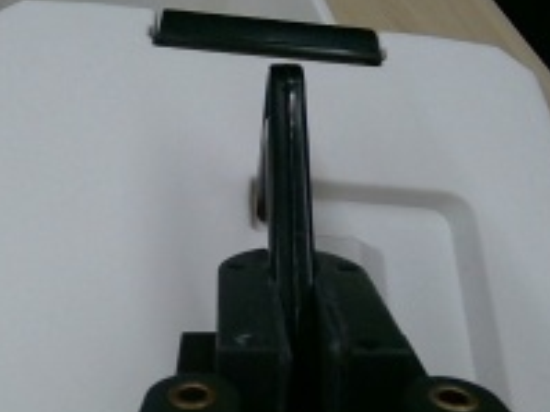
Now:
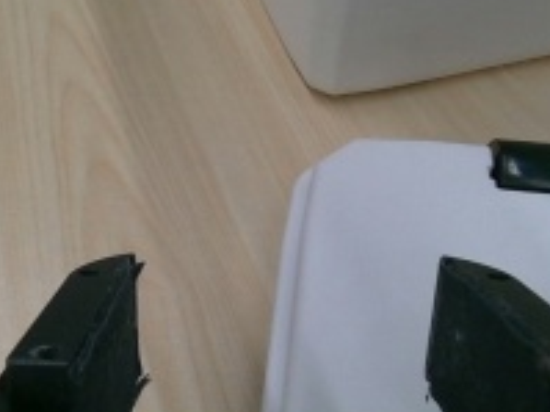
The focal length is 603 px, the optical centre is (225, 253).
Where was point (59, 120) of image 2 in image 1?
out of view
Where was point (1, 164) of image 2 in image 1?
out of view
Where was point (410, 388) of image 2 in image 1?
out of view
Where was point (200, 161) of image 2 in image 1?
out of view
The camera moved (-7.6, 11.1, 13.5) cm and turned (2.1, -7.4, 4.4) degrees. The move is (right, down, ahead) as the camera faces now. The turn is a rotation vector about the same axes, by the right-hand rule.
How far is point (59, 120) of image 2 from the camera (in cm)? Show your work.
Match in image 1: out of view, so can't triangulate
Depth ≈ 22.5 cm
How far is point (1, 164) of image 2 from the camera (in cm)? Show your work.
Match in image 1: out of view, so can't triangulate
Depth ≈ 21.5 cm
